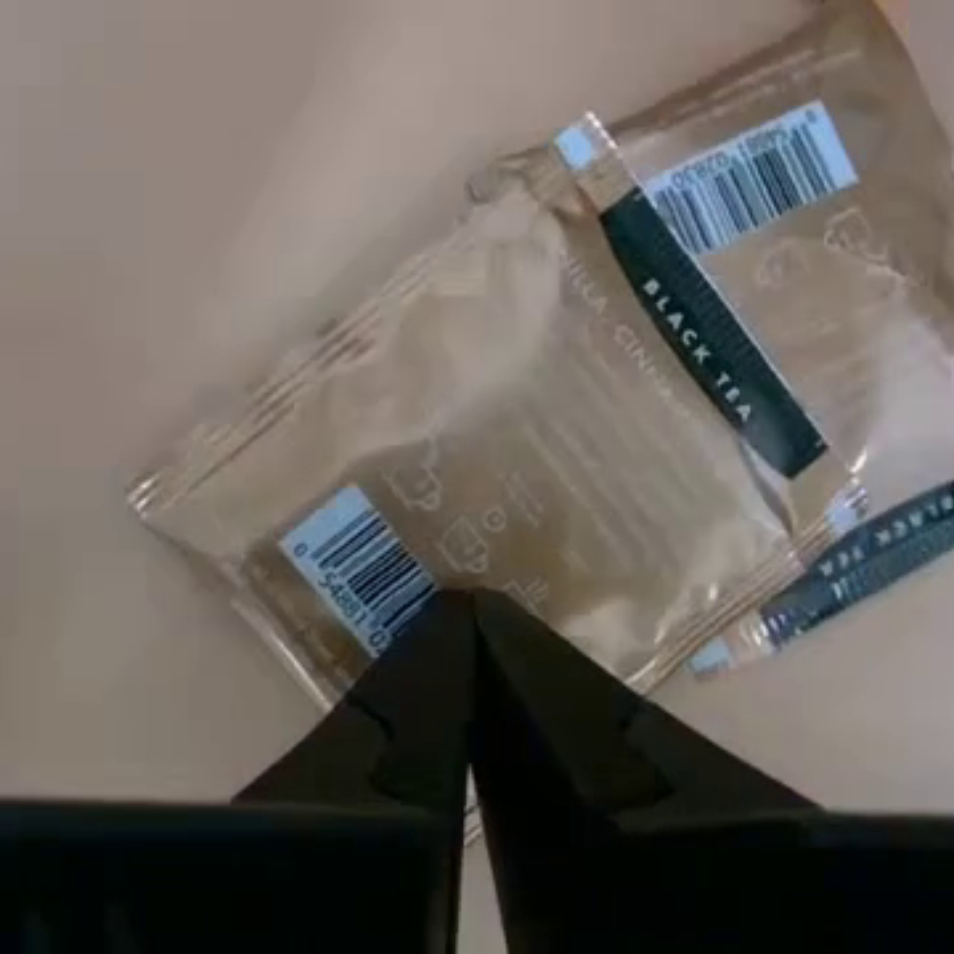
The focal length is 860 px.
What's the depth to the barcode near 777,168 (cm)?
10.4 cm
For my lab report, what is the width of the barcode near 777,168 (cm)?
1.1 cm
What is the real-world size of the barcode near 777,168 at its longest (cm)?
2.4 cm
